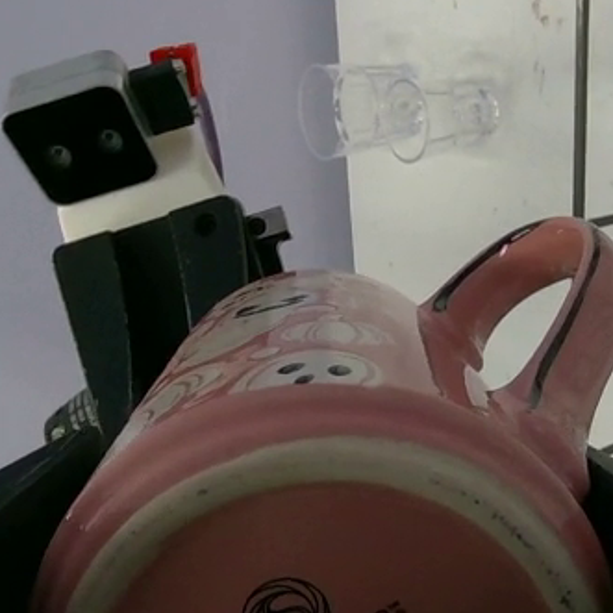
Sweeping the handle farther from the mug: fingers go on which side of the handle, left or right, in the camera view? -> Left.
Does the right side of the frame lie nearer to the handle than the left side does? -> Yes.
